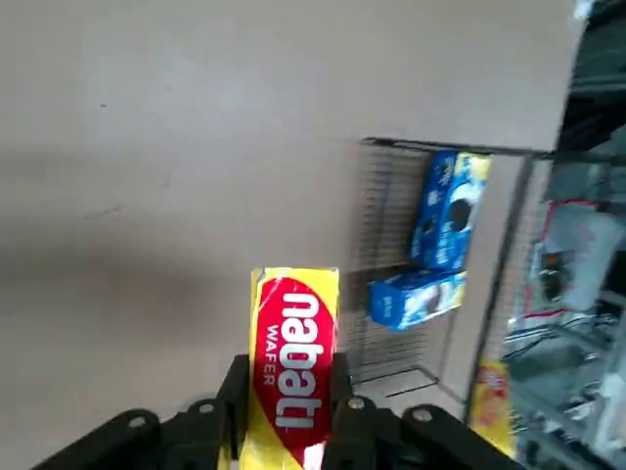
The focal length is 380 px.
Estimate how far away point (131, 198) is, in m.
0.42
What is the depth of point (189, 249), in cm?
46.4
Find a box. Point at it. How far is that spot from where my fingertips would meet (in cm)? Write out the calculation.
Where the fingertips would meet: at (293, 369), depth ≈ 15.6 cm
Box: at (457, 173), depth ≈ 53.3 cm
Forward = object depth - fingertip depth = 53.3 - 15.6 = 37.7 cm
Right of the fingertips ≈ 21.0 cm
Down from the fingertips ≈ -14.3 cm
Distance = √(forward² + right² + down²) = √(37.7² + 21.0² + (-14.3)²) = 45.5 cm
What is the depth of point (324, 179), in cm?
51.9
